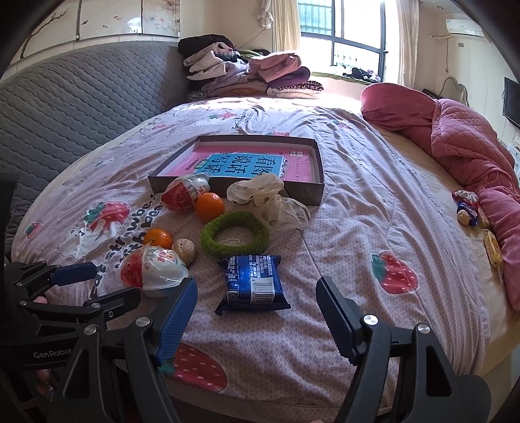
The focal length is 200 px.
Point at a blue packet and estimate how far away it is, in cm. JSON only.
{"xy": [253, 284], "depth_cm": 17.7}
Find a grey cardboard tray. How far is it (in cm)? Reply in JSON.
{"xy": [307, 193], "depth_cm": 28.1}
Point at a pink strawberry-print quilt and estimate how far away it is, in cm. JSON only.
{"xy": [390, 249], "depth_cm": 21.7}
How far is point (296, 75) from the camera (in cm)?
100.8
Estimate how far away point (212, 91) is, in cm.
118.3
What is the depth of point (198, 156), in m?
0.436
